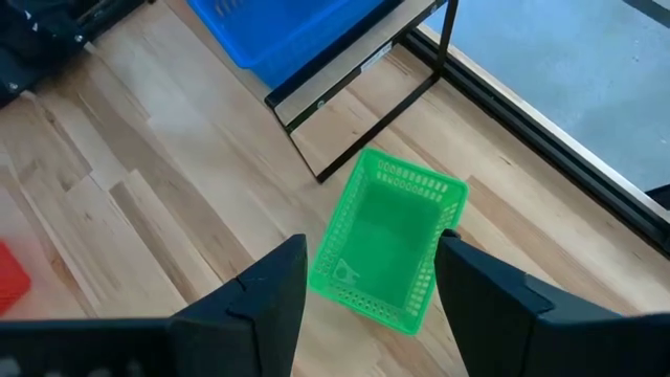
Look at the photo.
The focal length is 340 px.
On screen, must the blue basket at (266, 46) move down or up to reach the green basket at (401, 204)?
Down.
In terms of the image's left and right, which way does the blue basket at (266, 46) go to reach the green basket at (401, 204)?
Right.
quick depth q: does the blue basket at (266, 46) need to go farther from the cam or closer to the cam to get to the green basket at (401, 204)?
Farther.
